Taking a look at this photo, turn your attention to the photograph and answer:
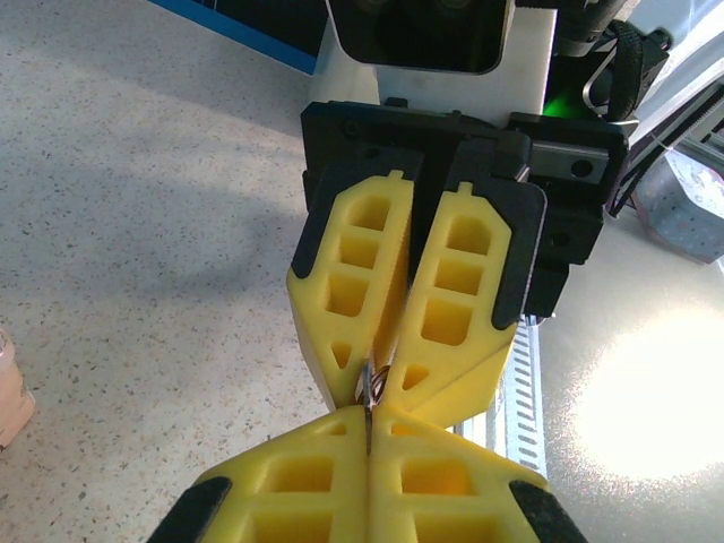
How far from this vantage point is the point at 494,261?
10.5 cm

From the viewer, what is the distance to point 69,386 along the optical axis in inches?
10.98

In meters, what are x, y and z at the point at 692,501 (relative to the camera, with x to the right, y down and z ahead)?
(0.306, 0.213, 0.403)

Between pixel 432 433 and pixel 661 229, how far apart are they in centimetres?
73.5

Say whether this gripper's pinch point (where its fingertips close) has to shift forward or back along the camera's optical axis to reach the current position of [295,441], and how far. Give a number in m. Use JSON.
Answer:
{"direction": "back", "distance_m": 0.019}

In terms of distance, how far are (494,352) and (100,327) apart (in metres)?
0.301

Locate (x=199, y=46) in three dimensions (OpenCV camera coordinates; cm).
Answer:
(-20.5, -28.3, 55.2)

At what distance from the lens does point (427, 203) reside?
0.137 meters

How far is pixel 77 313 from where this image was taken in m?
0.307

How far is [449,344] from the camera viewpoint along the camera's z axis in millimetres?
108

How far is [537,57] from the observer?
115 millimetres

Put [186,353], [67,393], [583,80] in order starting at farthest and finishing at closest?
[186,353] > [67,393] > [583,80]

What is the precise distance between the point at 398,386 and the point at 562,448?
1.187ft

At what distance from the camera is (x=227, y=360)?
32.7cm

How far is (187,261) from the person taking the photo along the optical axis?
36.3cm

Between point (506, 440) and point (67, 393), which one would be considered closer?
point (67, 393)

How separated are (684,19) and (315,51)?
520 millimetres

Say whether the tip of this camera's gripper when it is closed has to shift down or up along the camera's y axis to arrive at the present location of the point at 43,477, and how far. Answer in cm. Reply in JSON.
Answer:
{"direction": "down", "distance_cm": 8.3}

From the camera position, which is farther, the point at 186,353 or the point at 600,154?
the point at 186,353

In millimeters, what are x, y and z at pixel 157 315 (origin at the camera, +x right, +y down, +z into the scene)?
(-153, 33, 328)

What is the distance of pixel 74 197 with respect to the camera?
0.360 m

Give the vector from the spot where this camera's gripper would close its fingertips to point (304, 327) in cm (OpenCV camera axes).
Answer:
(-1.5, -2.1, 1.2)

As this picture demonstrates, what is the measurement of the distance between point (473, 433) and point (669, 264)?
19.25 inches

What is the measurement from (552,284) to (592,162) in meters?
0.043

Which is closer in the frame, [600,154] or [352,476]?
[352,476]

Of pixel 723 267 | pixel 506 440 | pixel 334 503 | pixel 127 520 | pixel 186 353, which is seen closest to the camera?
pixel 334 503

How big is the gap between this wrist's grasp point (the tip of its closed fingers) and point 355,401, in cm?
0.7
